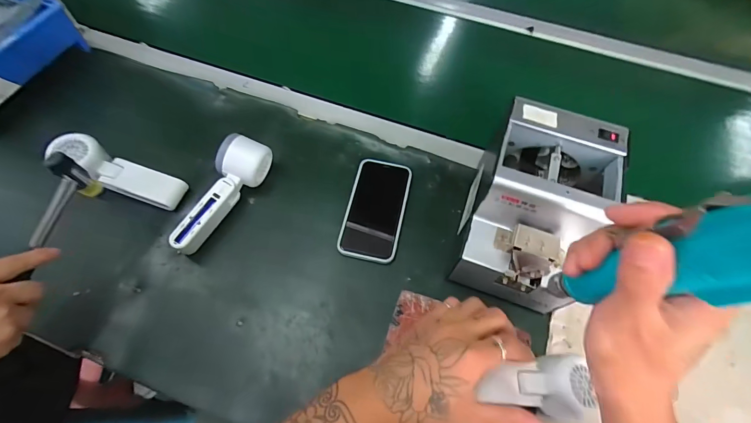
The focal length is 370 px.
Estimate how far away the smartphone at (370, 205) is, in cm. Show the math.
Edge pixels: (385, 162), (363, 260)
Physical size across the view ~ 13.4 cm
Size in the image = sqrt((385 - 363)**2 + (260 - 162)**2) = 100 px
Distance from the camera = focal length * physical size / size in the image = 370 * 13.4 / 100 = 49.6 cm
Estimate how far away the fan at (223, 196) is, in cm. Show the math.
Edge pixels: (252, 139), (187, 255)
Physical size across the view ~ 17.0 cm
Size in the image = sqrt((252 - 187)**2 + (255 - 139)**2) = 133 px
Distance from the camera = focal length * physical size / size in the image = 370 * 17.0 / 133 = 47.3 cm
